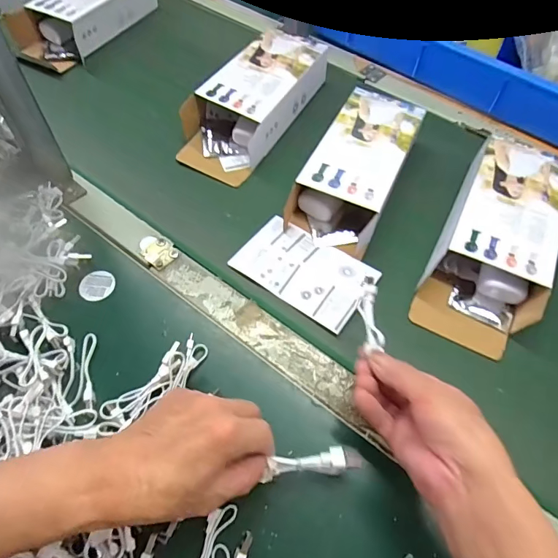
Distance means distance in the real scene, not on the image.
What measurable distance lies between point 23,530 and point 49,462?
3.3cm

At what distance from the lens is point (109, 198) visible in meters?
0.493

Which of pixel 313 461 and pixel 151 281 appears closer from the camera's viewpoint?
pixel 313 461

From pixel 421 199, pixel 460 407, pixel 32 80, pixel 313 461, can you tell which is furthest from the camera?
pixel 32 80

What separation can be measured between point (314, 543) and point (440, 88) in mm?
594

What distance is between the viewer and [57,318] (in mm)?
400

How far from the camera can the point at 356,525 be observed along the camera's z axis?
31.5 cm

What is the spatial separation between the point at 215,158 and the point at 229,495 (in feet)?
1.303

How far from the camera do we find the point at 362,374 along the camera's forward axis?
32.2 cm

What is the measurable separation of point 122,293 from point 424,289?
0.311 m

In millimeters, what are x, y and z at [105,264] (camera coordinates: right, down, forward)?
(-178, -15, 426)

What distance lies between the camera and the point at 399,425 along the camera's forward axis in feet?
1.035

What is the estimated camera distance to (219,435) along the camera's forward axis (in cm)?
25.4

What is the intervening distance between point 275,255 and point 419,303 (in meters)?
0.159

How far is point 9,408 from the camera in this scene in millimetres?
317

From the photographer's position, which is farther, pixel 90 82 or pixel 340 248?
pixel 90 82

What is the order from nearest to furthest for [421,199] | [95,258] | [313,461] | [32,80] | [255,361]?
[313,461], [255,361], [95,258], [421,199], [32,80]

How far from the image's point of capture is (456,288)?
0.440 meters

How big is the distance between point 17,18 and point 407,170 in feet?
2.064

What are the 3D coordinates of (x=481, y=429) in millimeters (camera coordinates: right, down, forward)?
(127, 95, 260)

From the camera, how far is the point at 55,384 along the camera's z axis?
0.356 meters

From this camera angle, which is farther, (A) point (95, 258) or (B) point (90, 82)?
(B) point (90, 82)

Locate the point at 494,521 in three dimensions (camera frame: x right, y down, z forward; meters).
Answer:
(0.120, 0.135, 0.230)
